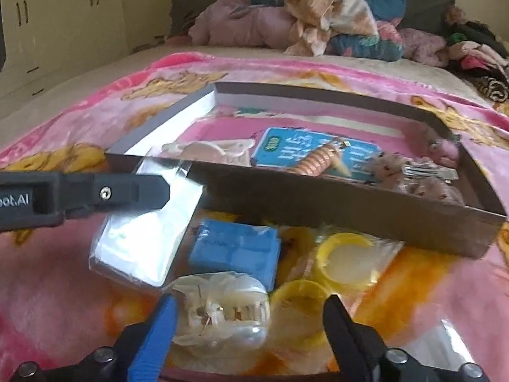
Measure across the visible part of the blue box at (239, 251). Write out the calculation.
True size ≈ 4.4 cm
Edge pixels: (194, 241), (278, 261)
Size in the image = √((278 − 194)² + (261 − 241)²) = 86 px
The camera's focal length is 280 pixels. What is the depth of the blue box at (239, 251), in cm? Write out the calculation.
Distance = focal length × true size / size in the image = 280 × 4.4 / 86 = 14.3 cm
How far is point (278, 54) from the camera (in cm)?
94.5
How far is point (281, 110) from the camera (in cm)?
35.0
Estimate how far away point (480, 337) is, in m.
0.111
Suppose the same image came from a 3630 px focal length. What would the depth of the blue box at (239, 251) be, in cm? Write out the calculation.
Distance = focal length × true size / size in the image = 3630 × 4.4 / 86 = 185.7 cm
